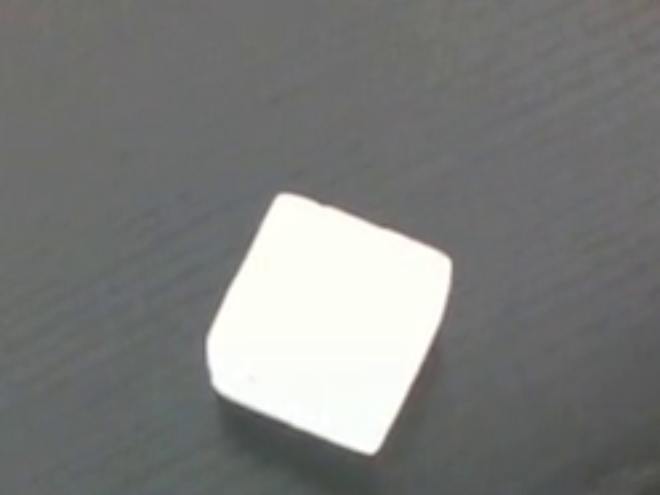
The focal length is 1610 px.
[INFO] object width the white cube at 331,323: 39 mm.
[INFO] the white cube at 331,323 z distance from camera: 310 mm.
